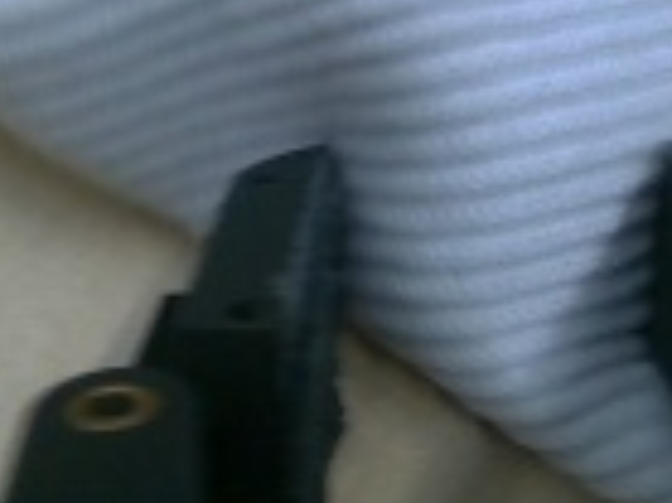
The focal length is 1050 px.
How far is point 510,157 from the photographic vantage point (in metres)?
0.085

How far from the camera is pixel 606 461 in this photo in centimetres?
9.6

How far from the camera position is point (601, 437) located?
93mm

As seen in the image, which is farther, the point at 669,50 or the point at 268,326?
the point at 669,50

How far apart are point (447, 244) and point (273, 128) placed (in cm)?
1.8

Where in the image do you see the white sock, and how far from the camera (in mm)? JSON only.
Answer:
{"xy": [592, 74], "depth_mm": 86}

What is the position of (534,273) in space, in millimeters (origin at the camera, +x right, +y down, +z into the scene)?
(17, 2, 87)

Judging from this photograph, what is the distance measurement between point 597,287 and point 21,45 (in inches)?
2.12

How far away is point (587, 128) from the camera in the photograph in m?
0.086

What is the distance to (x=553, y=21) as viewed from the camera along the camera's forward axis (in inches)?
3.33

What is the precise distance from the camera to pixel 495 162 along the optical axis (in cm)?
8.5

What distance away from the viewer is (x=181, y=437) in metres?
0.063

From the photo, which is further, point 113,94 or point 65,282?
point 65,282

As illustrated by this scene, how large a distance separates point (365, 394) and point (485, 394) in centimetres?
2.5

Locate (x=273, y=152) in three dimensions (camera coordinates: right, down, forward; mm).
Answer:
(-5, -9, 91)

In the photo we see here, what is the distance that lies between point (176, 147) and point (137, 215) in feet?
0.095

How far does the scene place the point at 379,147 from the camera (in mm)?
86

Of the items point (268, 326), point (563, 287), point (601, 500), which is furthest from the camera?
point (601, 500)
